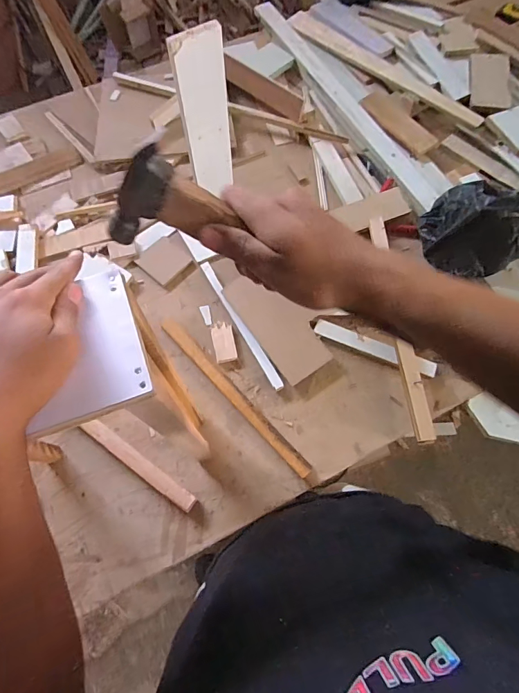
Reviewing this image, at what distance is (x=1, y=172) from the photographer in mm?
1003

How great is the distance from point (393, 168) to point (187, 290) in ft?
1.894

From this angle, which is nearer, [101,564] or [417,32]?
[101,564]

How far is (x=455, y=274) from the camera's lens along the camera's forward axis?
2.894 ft

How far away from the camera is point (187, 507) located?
2.299ft

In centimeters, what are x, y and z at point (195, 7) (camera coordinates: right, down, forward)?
(-36.0, -190.3, 228.7)

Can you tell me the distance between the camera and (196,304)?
883 mm

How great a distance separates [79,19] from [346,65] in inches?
71.79

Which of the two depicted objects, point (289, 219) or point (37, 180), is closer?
point (289, 219)

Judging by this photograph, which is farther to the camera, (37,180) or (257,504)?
(37,180)

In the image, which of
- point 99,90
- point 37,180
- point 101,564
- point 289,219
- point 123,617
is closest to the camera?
point 289,219

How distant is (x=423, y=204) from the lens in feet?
3.009

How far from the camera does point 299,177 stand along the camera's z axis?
101.6 cm

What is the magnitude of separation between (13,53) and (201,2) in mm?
1039

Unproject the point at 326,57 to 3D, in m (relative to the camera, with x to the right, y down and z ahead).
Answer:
(0.184, -0.789, 1.112)

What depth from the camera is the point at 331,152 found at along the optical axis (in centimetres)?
102.2

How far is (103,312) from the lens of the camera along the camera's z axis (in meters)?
0.338

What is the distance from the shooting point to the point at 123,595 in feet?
4.239

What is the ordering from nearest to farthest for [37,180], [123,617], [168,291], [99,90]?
[168,291], [37,180], [99,90], [123,617]

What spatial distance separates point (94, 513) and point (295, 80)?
3.985 ft

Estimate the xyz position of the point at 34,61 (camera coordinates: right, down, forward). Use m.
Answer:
(-1.179, -1.491, 2.132)

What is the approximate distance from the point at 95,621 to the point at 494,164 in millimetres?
1690

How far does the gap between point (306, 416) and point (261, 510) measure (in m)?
0.191
